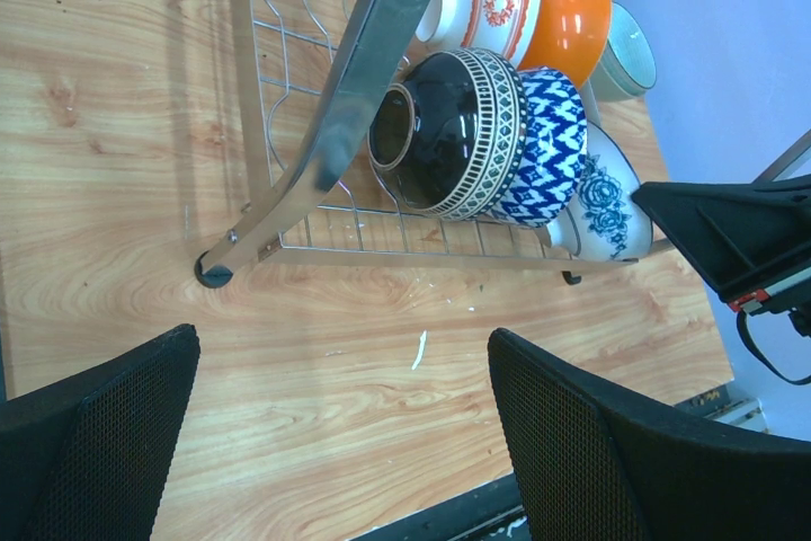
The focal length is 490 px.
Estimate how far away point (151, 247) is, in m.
0.286
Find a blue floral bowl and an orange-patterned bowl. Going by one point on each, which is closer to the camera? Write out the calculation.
Blue floral bowl: pixel (542, 191), depth ≈ 32.0 cm
Orange-patterned bowl: pixel (571, 28), depth ≈ 37.5 cm
Comparison: 32.0 < 37.5
Closer: blue floral bowl
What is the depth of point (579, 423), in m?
0.091
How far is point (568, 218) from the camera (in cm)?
37.2
